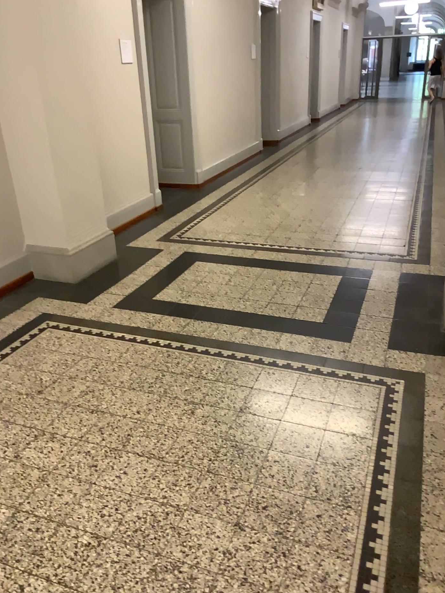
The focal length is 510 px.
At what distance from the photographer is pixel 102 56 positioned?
14.2 feet

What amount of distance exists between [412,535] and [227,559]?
63 cm

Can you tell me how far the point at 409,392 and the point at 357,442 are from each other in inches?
19.1

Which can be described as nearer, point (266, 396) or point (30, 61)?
point (266, 396)

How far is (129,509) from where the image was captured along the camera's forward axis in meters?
1.89

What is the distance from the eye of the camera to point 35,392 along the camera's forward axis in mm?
2604

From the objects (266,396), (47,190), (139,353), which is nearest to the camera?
(266,396)

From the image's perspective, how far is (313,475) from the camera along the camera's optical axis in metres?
2.02

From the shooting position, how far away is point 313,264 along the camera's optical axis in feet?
13.4

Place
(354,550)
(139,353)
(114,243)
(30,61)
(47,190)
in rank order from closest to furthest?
(354,550) → (139,353) → (30,61) → (47,190) → (114,243)

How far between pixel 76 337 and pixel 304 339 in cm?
139

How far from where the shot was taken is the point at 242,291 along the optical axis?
368cm

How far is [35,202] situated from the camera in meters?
3.74

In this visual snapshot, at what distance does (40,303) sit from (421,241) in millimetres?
3195

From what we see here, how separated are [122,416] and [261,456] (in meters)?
0.70

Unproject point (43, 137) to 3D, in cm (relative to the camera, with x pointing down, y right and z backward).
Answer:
(-109, -123, -350)

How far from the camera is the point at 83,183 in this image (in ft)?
12.9

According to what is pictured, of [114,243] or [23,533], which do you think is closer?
[23,533]

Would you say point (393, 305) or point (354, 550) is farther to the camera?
point (393, 305)

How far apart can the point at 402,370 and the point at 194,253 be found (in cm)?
225

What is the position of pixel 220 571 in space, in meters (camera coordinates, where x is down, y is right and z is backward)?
(0.89, -0.01, -1.65)

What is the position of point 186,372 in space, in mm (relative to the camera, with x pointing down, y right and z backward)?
(408, -190, -2723)

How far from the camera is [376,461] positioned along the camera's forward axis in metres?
2.07
